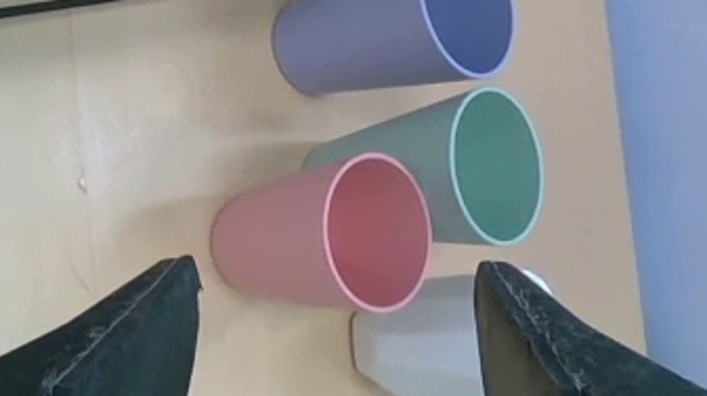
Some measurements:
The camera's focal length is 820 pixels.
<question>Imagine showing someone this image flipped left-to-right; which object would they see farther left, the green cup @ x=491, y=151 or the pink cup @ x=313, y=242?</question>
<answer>the green cup</answer>
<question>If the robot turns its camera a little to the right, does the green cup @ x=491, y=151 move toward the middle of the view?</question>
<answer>yes</answer>
